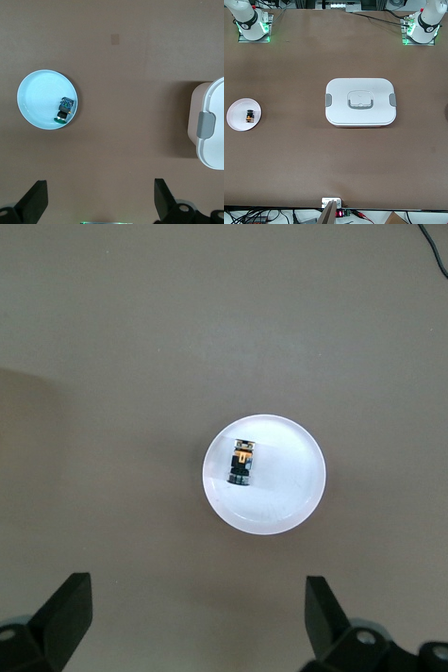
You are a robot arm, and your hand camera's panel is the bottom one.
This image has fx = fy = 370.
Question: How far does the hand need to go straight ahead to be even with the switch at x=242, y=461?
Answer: 37.8 cm.

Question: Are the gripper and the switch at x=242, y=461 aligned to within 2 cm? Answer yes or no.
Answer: No.

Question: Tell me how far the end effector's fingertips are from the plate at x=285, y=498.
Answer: 41.1 cm.

